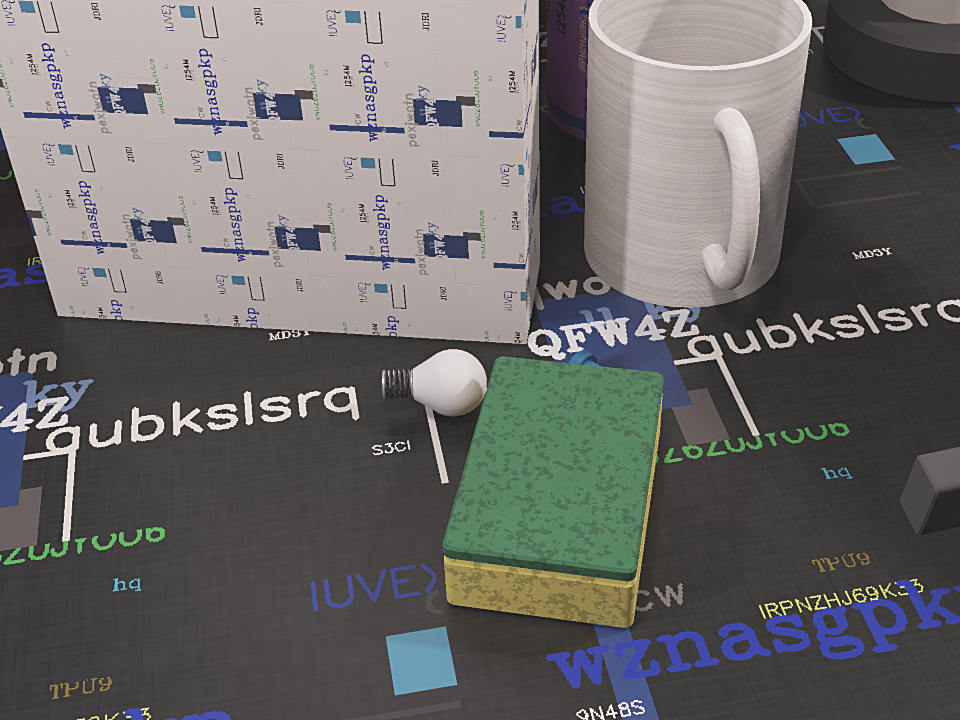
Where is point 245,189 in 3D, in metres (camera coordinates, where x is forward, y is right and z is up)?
(0.528, -0.092, 0.067)

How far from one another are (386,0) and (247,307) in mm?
158

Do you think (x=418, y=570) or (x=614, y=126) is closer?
(x=418, y=570)

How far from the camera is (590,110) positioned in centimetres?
55.5

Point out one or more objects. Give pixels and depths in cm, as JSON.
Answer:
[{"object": "bulb", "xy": [440, 383], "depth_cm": 51.4}, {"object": "mug", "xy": [688, 142], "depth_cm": 52.4}]

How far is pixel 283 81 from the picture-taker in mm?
494

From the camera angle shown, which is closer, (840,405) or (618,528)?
(618,528)

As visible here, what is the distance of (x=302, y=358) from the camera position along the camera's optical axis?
1.838 feet

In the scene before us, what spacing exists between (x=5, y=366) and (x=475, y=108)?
0.229m

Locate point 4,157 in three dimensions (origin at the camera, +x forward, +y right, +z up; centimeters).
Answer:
(68.7, -24.1, 10.3)

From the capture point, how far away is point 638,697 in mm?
429

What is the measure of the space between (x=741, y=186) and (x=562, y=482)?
0.132 m

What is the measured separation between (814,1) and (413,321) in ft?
1.215

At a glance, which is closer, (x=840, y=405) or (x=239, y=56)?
(x=239, y=56)

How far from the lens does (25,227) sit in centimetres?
63.9

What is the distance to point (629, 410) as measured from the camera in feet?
1.592

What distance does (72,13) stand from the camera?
487 mm

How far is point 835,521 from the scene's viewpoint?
1.583ft
